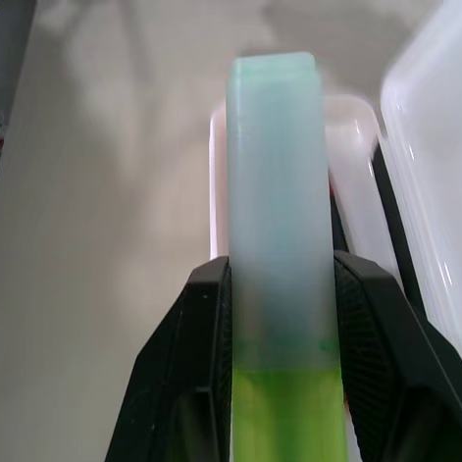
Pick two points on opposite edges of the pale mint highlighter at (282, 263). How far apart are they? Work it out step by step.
Actual size ≈ 2.4 cm
Edges: (230, 266), (333, 261)
Apparent size = √((333 − 230)² + (266 − 261)²) = 103 px
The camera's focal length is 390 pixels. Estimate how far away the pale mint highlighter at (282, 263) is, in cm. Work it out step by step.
Depth = focal length × actual size / apparent size = 390 × 2.4 / 103 = 9.1 cm
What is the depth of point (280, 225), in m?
0.091
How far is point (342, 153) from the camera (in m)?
0.223
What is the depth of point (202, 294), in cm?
7.4
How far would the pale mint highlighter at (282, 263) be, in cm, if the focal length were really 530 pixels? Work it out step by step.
Depth = focal length × actual size / apparent size = 530 × 2.4 / 103 = 12.3 cm
